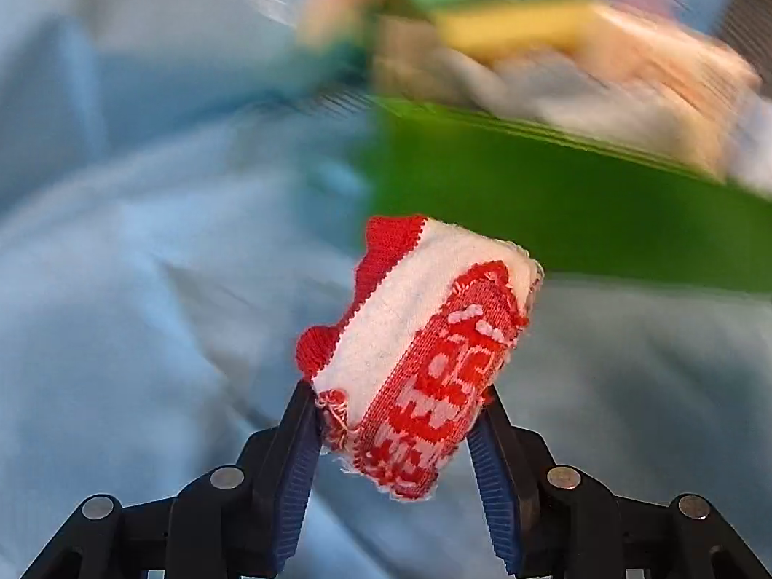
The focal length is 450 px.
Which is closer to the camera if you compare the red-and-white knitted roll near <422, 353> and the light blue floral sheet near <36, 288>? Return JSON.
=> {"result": "red-and-white knitted roll"}
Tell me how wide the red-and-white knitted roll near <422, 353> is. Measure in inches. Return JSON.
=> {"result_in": 1.6}
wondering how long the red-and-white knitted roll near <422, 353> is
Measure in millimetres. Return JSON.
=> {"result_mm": 65}
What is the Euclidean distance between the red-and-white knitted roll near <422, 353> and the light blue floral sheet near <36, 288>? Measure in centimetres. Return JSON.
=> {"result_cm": 18.7}
